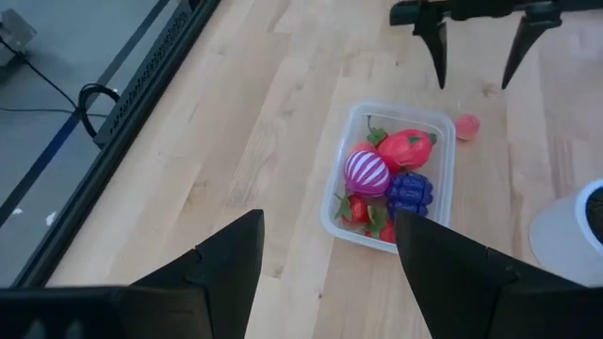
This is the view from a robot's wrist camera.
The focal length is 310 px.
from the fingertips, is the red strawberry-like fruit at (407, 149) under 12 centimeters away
No
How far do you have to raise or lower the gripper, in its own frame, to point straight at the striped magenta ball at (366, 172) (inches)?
Go 2.2 inches down.
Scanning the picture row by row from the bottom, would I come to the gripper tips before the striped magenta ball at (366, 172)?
Yes.
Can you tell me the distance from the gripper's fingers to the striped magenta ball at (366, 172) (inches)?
8.8 inches, roughly.
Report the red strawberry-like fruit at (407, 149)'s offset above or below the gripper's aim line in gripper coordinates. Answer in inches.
Go 1.4 inches down.
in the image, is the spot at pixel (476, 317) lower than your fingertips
Yes.
